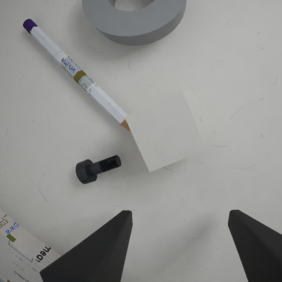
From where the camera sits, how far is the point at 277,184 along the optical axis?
0.120 metres

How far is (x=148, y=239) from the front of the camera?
0.142 m

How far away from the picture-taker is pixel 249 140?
0.118m

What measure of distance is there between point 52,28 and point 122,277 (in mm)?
212

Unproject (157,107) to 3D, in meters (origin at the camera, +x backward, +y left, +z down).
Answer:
(-0.095, -0.008, -0.016)

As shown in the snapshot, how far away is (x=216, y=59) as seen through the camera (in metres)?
0.113

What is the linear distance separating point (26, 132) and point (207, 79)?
138 mm

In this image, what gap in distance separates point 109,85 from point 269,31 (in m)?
0.115

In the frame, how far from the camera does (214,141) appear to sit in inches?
4.81

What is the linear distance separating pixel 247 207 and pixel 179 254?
6.4 cm

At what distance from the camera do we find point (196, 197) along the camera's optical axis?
0.130 m

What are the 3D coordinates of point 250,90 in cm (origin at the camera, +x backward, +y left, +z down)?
(-11.3, -6.9, -3.3)

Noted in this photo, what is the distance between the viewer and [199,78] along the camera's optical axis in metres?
0.117

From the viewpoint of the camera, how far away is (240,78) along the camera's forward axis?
113mm
